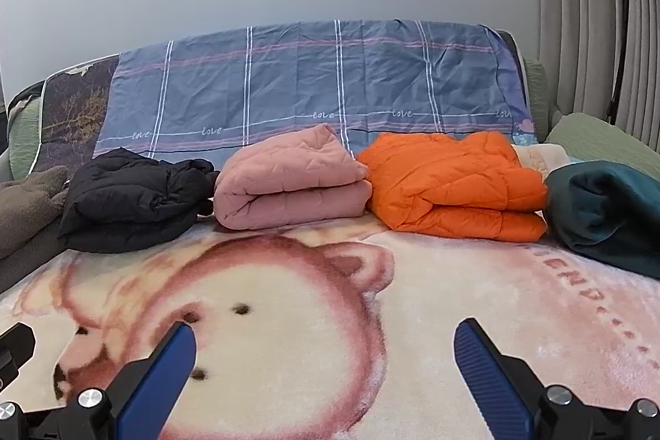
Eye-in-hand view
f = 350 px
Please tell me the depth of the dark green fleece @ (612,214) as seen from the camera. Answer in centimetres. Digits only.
33.6
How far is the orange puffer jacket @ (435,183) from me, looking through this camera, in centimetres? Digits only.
40.8
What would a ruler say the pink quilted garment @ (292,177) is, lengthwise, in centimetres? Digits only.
20.7
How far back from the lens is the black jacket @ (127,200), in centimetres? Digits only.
41.5
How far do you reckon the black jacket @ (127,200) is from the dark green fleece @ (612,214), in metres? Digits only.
0.632
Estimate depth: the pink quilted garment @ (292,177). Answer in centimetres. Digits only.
46.0
